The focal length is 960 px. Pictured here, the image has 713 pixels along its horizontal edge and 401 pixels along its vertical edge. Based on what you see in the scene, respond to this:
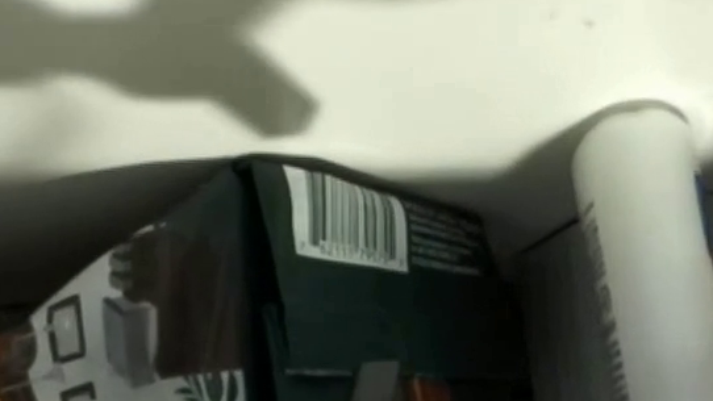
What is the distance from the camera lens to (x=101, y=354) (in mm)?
198

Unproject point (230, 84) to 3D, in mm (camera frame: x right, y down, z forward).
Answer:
(-20, -18, 162)

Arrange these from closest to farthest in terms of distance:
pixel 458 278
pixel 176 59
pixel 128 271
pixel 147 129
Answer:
pixel 176 59, pixel 147 129, pixel 128 271, pixel 458 278

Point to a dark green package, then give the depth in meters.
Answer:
(384, 305), 0.210 meters

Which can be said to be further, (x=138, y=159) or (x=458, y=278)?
(x=458, y=278)

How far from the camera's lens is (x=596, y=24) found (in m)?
0.153

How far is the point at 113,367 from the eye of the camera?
7.74 inches

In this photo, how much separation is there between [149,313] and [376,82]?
0.225ft

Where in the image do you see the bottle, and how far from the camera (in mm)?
(679,359), 179 mm

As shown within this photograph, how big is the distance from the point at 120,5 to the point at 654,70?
0.303 feet

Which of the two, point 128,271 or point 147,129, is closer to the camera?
point 147,129

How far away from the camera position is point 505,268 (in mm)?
306

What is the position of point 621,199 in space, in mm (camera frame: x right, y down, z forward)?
(53, 0, 189)

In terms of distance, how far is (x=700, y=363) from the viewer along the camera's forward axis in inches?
7.05

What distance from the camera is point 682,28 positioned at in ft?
0.512

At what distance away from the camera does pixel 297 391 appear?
18.8cm

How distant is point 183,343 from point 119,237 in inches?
2.05

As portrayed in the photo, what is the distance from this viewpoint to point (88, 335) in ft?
0.653

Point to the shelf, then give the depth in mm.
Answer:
(424, 42), 153 mm

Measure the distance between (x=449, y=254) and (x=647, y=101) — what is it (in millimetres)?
66
